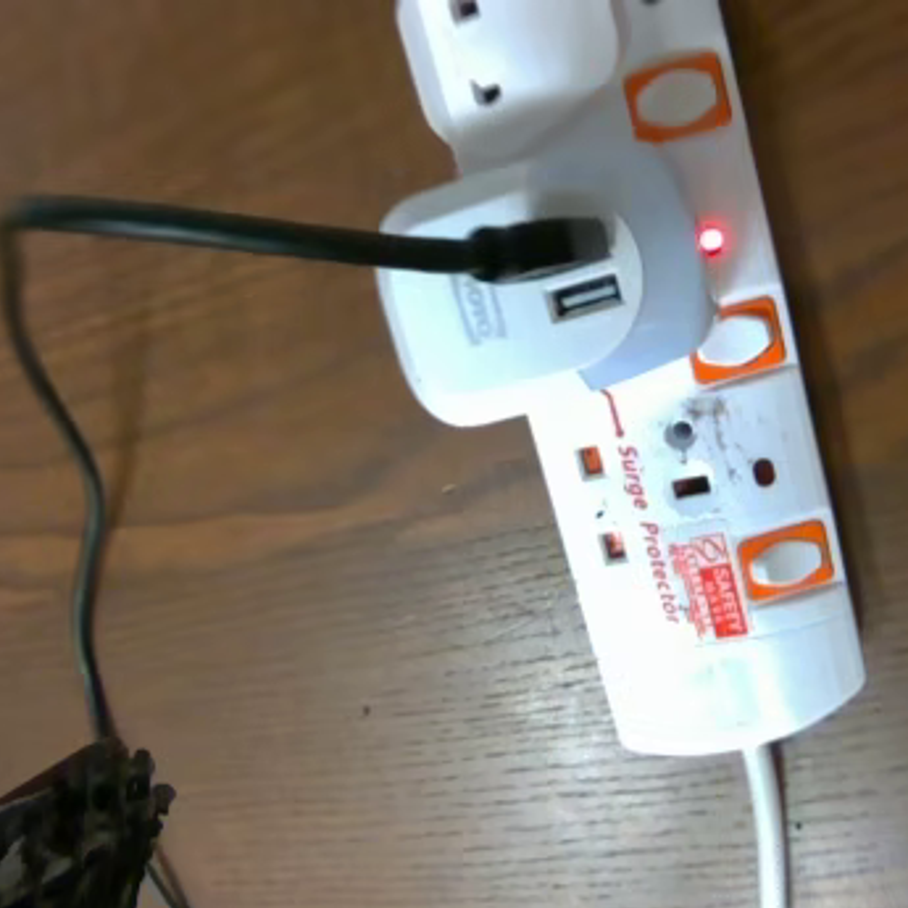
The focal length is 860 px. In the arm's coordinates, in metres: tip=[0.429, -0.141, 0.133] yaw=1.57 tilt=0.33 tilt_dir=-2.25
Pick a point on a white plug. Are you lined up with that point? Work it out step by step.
White plug: at (509, 346)
Spot straight below the gripper: (669, 511)
Offset right in the picture ~ -0.029 m
Offset up in the picture ~ 0.041 m
Picture right, in the arm's axes = (cos(yaw), sin(yaw)) = (cos(1.57), sin(1.57)) = (0.001, 1.000)
Picture up, in the arm's axes = (-sin(yaw), cos(yaw)) = (-1.000, 0.001)
Move = offset right * picture right + offset up * picture up = -0.029 * (0.001, 1.000) + 0.041 * (-1.000, 0.001) = (-0.041, -0.029) m
Target = tip + move = (0.429, -0.141) + (-0.041, -0.029) = (0.388, -0.170) m
Distance to move = sqrt((-0.041)**2 + (-0.029)**2) = 0.050 m
Lined up (within 0.02 m)? 0.050 >= 0.02, so no
